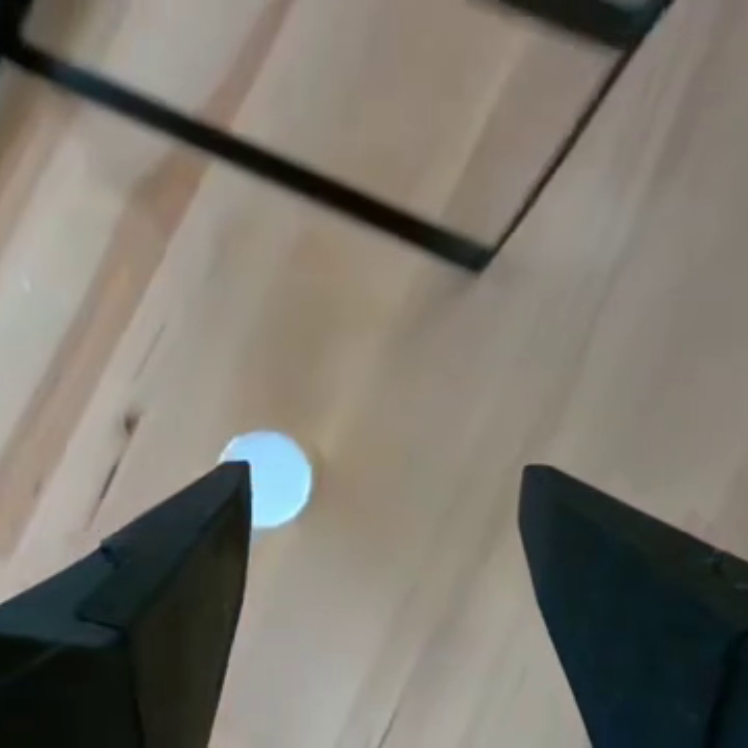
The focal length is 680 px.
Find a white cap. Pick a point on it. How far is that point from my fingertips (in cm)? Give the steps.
Where the fingertips would meet: at (399, 497), depth: about 11.0 cm
White cap: at (271, 449), depth: about 24.7 cm
Forward = object depth - fingertip depth = 24.7 - 11.0 = 13.7 cm
Right of the fingertips: about -3.4 cm
Down from the fingertips: about 0.7 cm
Straight-line distance = sqrt(forward^2 + right^2 + down^2) = sqrt(13.7^2 + (-3.4)^2 + 0.7^2) = 14.1 cm
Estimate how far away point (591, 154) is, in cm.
25.5
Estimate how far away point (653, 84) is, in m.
0.256
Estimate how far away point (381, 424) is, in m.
0.251
